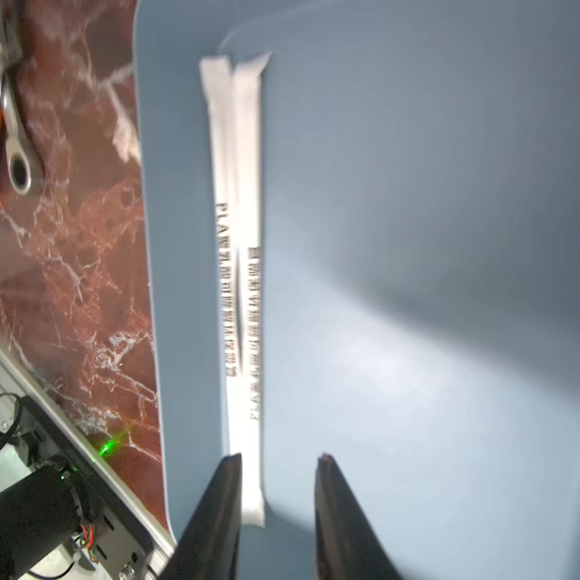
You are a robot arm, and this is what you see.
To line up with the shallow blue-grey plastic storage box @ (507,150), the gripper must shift right.
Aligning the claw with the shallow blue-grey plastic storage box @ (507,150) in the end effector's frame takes 7.8 cm right and 7.7 cm up.
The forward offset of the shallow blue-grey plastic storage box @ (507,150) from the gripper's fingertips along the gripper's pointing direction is 5.7 cm.
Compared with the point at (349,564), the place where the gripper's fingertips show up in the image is higher.
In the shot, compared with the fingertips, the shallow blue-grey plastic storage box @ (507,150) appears higher.
